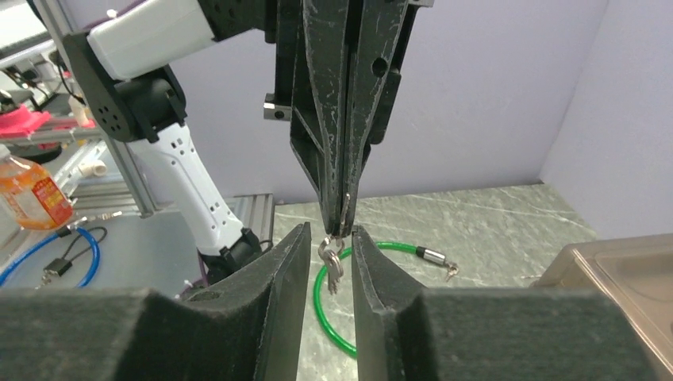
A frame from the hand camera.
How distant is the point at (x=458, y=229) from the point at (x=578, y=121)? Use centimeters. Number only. 37.6
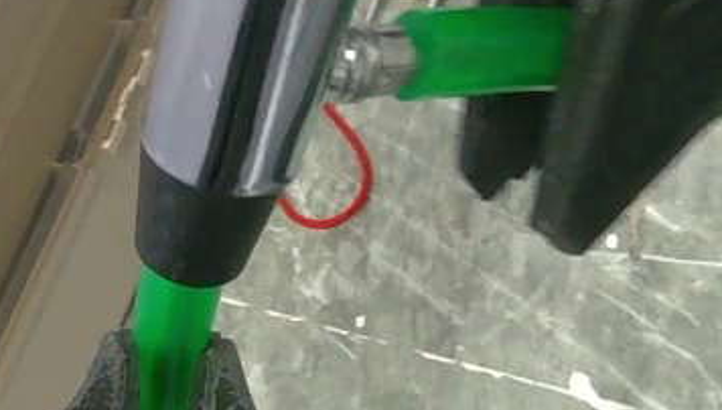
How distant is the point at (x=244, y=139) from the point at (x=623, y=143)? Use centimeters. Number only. 5.9
